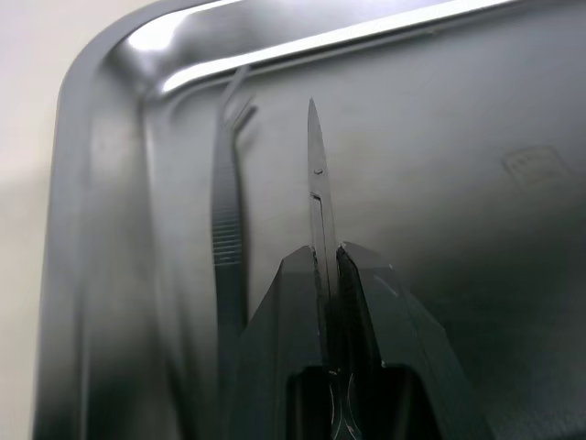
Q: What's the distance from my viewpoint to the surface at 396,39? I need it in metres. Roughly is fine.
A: 0.15
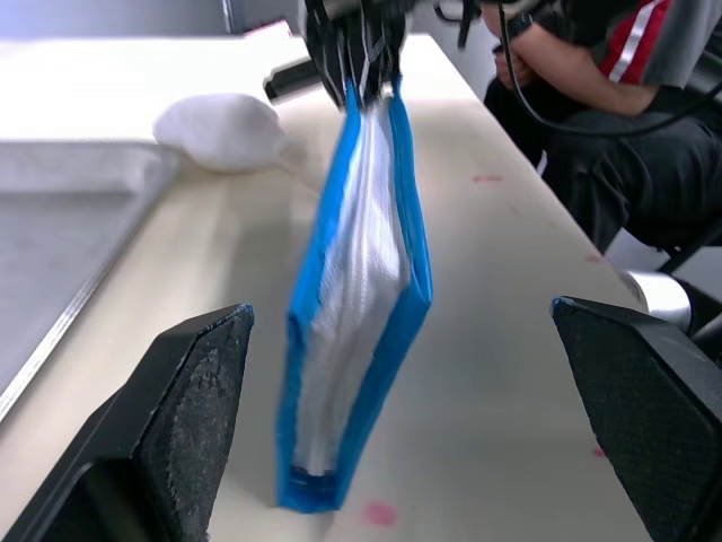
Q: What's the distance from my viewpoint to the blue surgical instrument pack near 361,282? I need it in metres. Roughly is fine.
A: 0.12
